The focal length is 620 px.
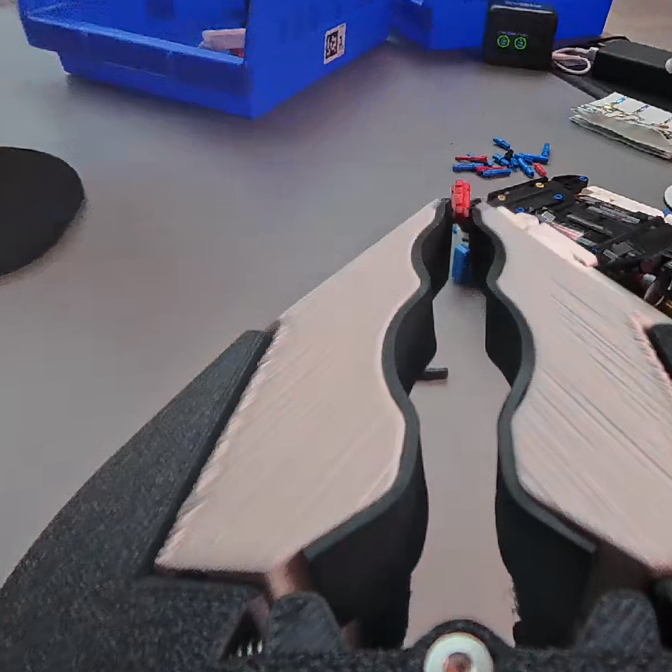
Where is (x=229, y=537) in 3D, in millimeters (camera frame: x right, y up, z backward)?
(-10, -21, -72)

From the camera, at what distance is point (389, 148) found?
474 mm

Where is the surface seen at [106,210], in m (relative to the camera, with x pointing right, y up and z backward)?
(-0.134, 0.080, -0.409)

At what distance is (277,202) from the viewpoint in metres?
0.41

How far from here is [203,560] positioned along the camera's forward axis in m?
0.07

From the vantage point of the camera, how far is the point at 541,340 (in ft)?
0.29

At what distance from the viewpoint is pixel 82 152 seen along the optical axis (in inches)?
18.38

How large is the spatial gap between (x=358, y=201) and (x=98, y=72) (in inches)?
10.83

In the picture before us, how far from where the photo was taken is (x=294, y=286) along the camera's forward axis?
1.145ft

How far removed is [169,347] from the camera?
317 mm

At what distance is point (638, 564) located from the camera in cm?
6.2

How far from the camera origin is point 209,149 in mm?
472

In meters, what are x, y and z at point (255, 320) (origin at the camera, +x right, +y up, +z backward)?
(-0.037, 0.011, -0.329)
